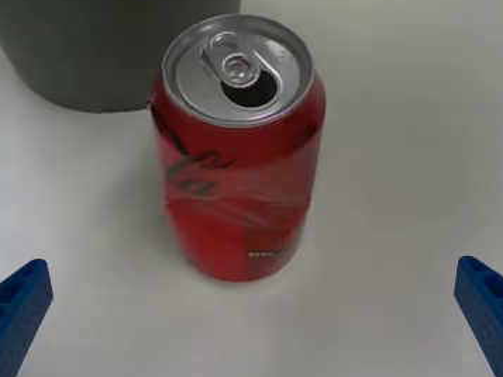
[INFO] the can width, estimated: 6.1 cm
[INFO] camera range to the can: 18.3 cm
